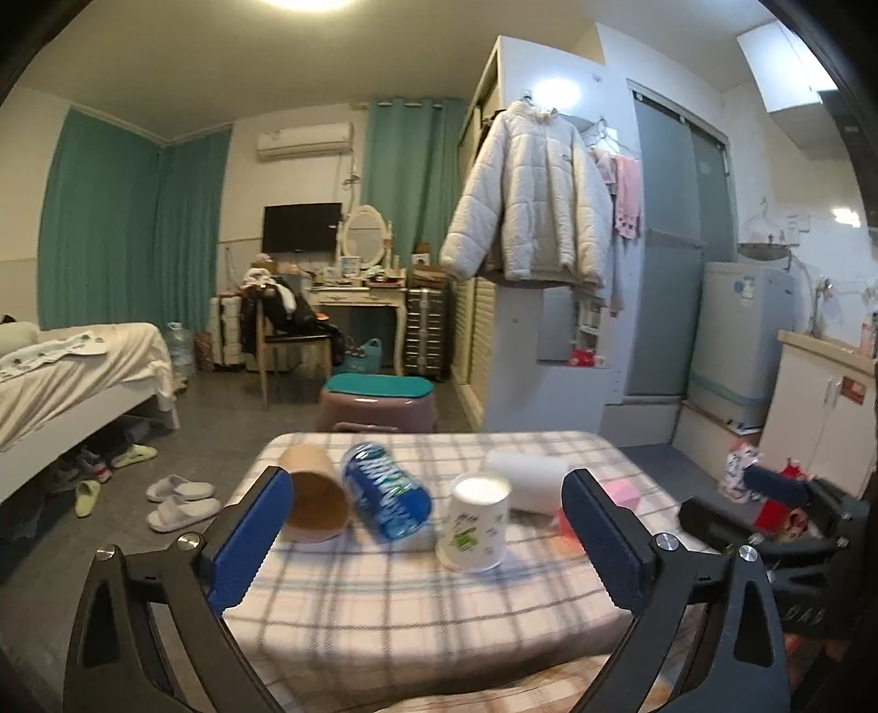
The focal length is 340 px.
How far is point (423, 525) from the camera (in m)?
0.344
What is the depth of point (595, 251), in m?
1.010
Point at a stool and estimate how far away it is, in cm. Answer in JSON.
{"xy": [355, 402], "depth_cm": 87.3}
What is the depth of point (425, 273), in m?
2.402
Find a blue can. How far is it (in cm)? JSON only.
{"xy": [394, 506], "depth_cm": 30.5}
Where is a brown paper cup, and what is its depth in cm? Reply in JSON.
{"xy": [318, 516], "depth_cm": 34.0}
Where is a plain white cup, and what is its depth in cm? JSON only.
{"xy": [471, 543], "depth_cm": 27.5}
